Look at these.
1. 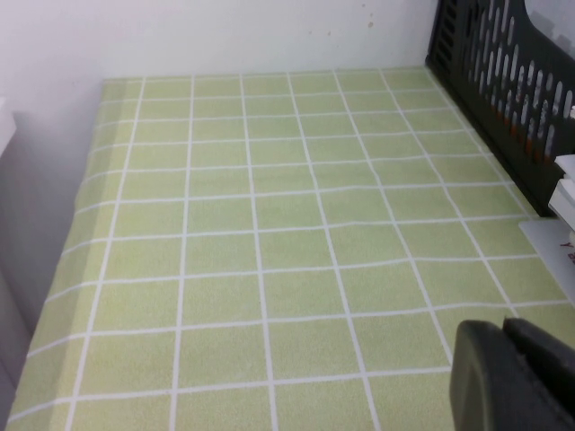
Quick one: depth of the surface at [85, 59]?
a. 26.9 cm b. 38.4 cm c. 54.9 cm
c
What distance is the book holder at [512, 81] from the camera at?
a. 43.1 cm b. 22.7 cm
a
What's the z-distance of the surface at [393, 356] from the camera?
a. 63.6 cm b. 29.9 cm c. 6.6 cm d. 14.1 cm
b
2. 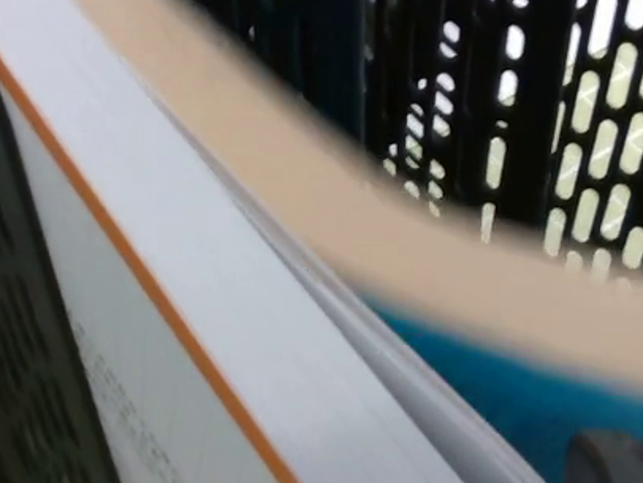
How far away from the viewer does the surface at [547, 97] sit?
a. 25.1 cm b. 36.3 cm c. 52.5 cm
b
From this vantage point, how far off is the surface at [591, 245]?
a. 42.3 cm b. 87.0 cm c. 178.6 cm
a
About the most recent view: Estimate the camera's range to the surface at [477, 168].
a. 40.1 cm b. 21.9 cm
a
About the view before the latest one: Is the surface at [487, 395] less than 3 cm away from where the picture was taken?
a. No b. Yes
a
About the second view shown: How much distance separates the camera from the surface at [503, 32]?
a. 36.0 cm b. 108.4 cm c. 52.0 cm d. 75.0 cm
a
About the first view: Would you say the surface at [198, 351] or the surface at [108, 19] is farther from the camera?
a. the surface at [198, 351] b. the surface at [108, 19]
b
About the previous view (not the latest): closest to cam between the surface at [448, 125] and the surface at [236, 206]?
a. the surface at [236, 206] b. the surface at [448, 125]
a
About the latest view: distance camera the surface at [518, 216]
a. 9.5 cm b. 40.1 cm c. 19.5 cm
b
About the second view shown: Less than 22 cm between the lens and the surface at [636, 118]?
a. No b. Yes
a
